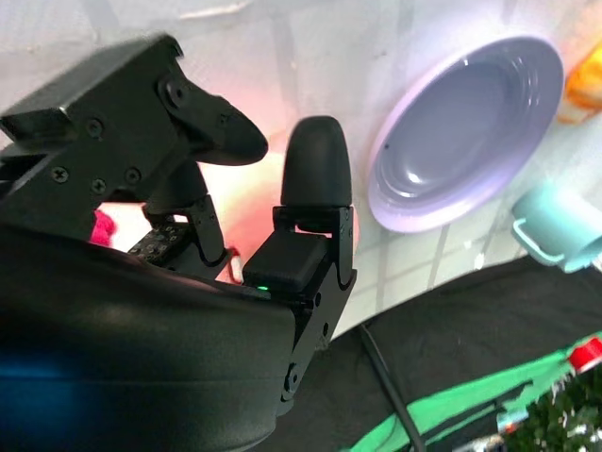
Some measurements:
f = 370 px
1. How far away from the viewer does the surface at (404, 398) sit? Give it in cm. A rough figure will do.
Roughly 75 centimetres
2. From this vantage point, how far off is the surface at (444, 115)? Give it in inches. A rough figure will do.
Roughly 13 inches
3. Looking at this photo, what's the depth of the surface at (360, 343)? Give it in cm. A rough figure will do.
Roughly 77 centimetres
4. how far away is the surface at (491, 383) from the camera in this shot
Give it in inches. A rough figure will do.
Roughly 33 inches
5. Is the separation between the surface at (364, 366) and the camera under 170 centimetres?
Yes
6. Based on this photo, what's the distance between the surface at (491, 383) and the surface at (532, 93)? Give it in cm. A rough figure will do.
Roughly 75 centimetres
